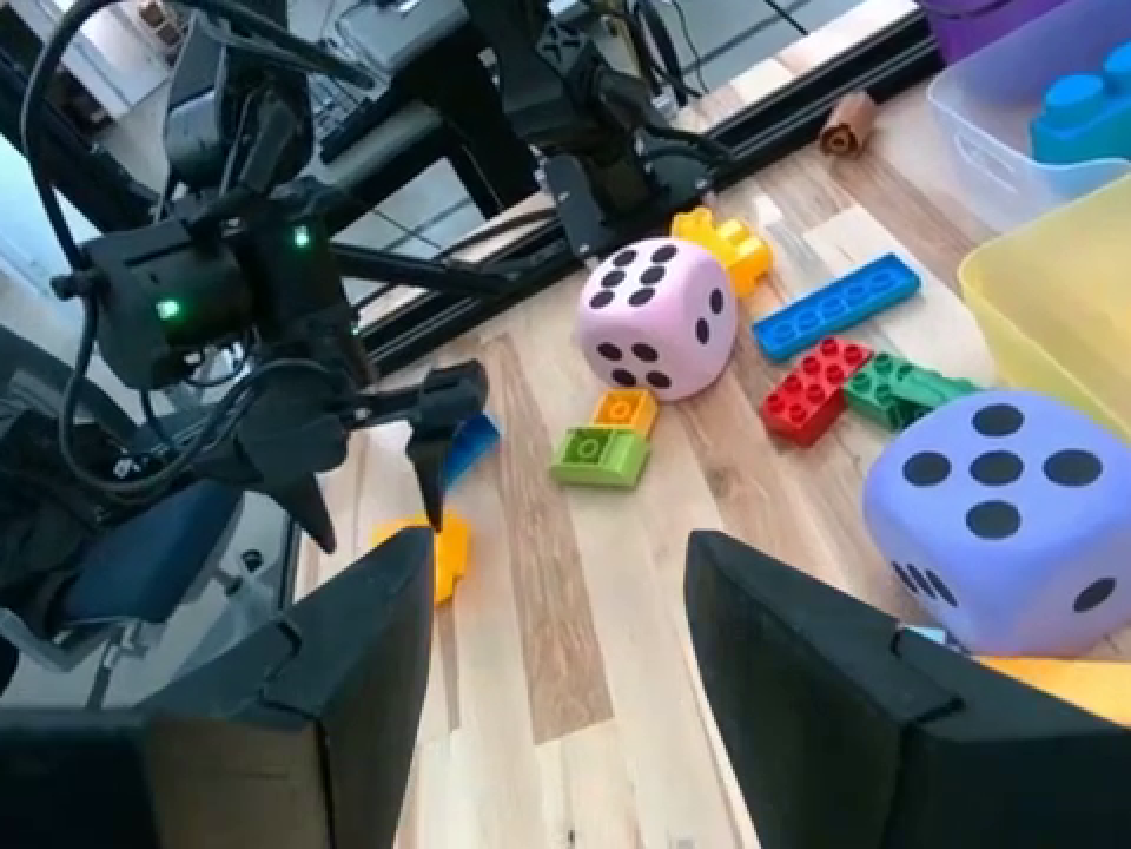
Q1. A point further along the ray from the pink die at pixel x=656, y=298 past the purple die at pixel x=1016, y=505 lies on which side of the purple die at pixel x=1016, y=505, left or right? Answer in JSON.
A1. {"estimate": "right"}

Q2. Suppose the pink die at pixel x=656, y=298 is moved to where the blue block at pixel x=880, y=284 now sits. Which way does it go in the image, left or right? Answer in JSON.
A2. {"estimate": "right"}

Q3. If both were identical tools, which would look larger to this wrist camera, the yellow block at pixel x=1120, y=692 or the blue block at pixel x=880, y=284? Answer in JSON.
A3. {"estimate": "the yellow block"}

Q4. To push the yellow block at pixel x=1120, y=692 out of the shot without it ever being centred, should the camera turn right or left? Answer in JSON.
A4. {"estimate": "left"}

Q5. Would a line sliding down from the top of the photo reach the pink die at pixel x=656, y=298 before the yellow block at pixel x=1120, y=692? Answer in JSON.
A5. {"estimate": "yes"}

